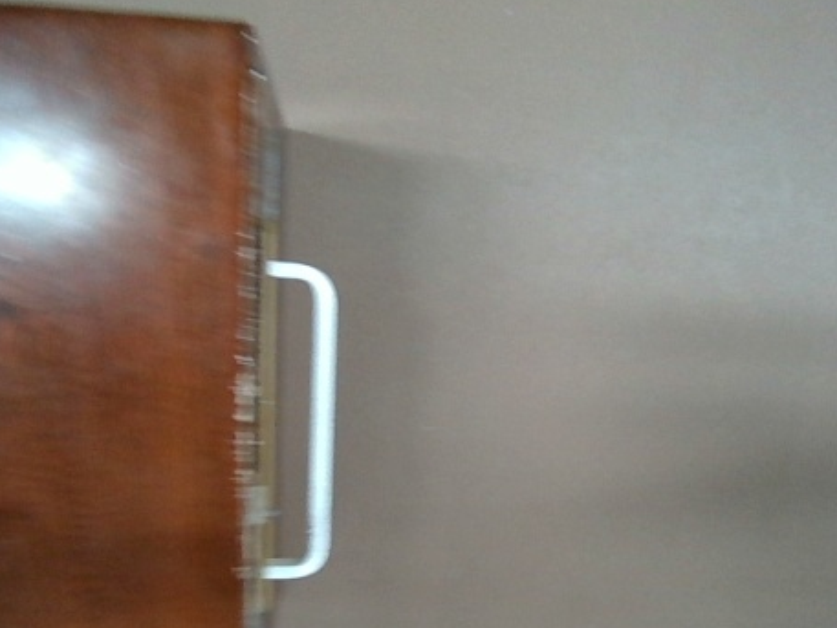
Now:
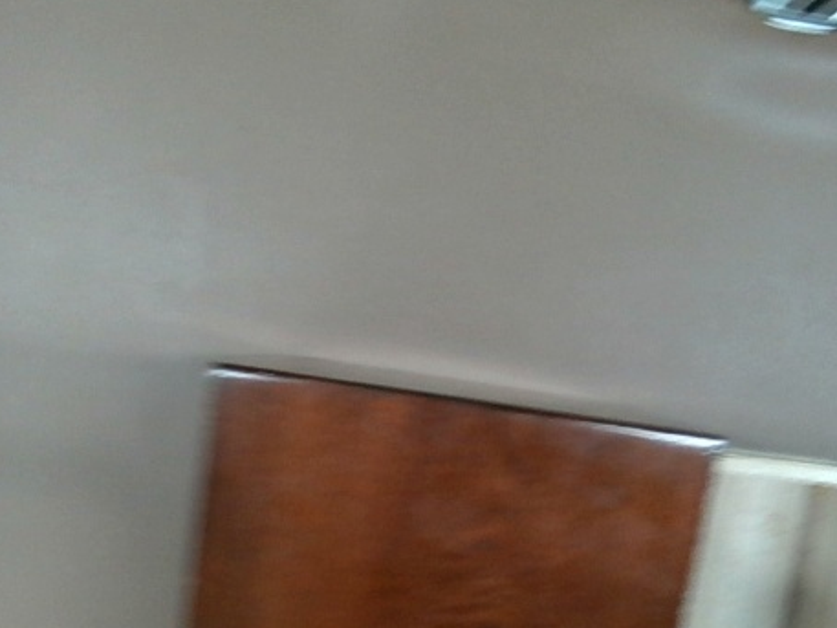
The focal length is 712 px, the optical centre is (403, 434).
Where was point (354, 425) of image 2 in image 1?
out of view
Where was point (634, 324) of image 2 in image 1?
[310, 20]
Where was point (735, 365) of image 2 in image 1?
[436, 62]
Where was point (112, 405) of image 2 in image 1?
out of view
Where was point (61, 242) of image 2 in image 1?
out of view
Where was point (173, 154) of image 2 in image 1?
out of view
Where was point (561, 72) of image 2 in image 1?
out of view
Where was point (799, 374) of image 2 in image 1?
[511, 68]
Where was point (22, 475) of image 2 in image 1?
out of view
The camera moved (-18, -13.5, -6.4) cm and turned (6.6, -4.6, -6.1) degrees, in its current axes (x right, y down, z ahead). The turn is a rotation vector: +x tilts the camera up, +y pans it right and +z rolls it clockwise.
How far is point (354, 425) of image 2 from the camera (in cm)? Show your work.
Match in image 1: out of view, so can't triangulate
Depth ≈ 35.8 cm
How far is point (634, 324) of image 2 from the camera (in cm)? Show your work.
Match in image 1: (310, 20)
Lens distortion: small
With the camera's turn undone = (310, 20) rotated by (-6.6, 4.6, 6.1) degrees = (409, 121)
Shift in x = 409 - 634 = -225 px
Pixels from centre = 409 - 403 = 6 px
Depth = (focal length * move right - pixels from centre * move ahead) / shift = (712 * (-18) - 6 * (-6.4)) / (-225) = (-12816 - (-38.4)) / (-225) = -12777.6 / (-225) = 56.8 cm
